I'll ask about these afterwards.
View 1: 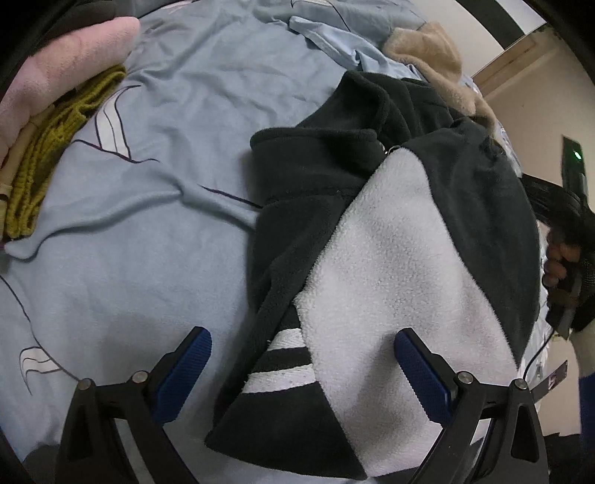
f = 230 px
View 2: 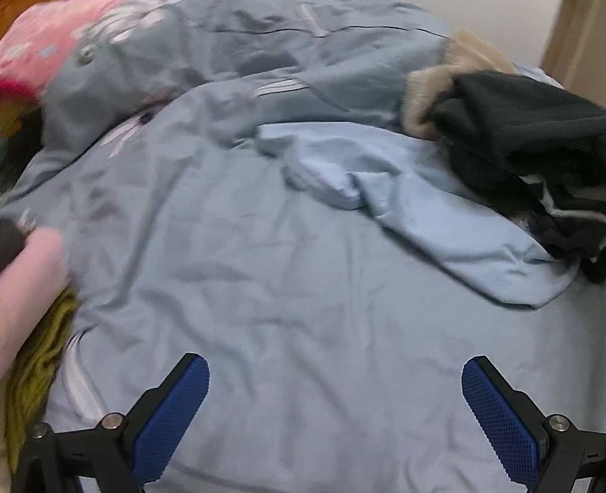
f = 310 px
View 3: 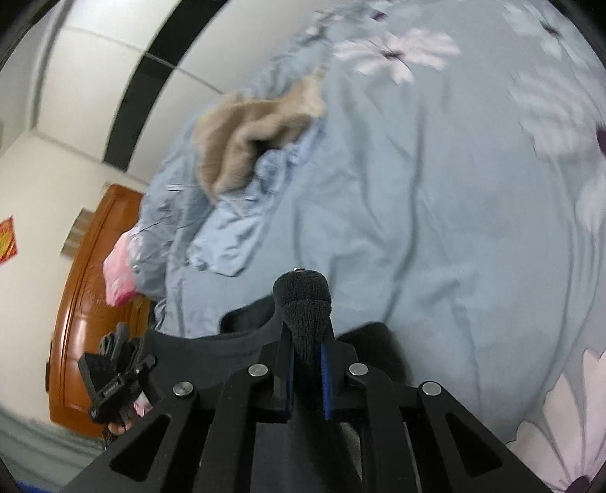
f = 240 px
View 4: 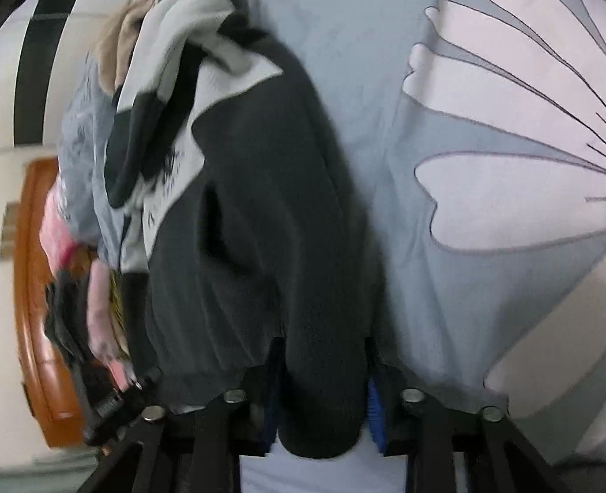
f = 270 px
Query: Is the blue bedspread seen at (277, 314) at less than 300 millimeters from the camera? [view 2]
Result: yes
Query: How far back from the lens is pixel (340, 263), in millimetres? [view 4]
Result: 108 millimeters
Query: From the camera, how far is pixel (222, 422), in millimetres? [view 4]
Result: 63 millimeters
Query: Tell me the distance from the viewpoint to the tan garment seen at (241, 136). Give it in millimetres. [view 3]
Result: 388 millimeters
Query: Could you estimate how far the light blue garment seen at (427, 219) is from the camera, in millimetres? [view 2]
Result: 260 millimeters
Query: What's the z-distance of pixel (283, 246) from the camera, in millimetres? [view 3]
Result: 317 millimeters
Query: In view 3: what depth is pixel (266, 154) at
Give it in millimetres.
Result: 395 millimeters
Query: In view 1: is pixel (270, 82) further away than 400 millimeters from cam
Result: no
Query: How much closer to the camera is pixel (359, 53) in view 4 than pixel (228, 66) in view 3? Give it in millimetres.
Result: 1089 millimeters
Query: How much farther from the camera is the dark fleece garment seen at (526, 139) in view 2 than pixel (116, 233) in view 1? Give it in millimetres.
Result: 109 millimeters
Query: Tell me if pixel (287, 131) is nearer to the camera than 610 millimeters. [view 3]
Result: yes
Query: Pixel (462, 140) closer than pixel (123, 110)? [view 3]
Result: yes
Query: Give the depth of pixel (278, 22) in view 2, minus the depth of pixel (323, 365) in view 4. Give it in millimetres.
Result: 289 millimeters
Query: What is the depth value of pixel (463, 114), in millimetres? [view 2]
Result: 265 millimeters
